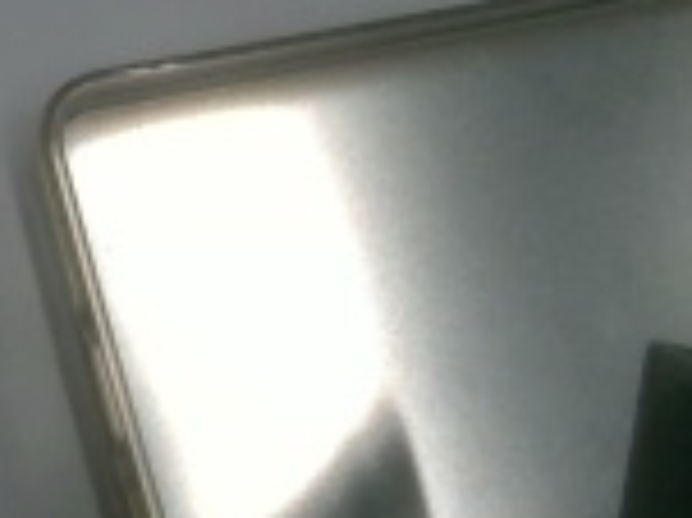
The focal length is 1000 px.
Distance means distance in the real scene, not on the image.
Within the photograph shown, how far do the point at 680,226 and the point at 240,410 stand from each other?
7.6 centimetres

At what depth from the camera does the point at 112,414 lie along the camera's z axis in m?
0.12

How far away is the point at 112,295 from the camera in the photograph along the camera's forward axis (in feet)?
0.42

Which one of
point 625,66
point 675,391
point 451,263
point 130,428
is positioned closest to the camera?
point 675,391

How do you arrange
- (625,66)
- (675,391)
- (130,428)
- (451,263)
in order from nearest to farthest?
(675,391) < (130,428) < (451,263) < (625,66)

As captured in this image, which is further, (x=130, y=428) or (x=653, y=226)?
(x=653, y=226)

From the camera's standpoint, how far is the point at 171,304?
12.9 centimetres

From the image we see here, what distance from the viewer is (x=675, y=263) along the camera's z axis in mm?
159

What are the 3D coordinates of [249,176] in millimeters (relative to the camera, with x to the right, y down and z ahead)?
(-14, -11, 138)

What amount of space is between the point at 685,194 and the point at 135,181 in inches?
3.37

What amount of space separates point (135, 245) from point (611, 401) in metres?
0.07

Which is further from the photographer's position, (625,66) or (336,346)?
(625,66)

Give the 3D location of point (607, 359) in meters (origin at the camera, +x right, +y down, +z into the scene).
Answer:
(0.037, 0.015, 0.150)

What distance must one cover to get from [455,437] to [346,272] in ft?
0.09

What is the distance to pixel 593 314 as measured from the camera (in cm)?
15.1

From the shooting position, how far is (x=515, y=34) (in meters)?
0.16

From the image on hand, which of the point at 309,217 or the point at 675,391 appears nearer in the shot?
the point at 675,391

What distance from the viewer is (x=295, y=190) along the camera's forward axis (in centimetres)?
14.0

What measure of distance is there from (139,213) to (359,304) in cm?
3.2

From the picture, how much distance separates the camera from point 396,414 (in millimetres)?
136

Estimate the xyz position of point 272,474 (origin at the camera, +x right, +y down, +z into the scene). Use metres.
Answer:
(-0.010, 0.028, 0.128)

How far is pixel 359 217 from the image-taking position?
5.59 inches
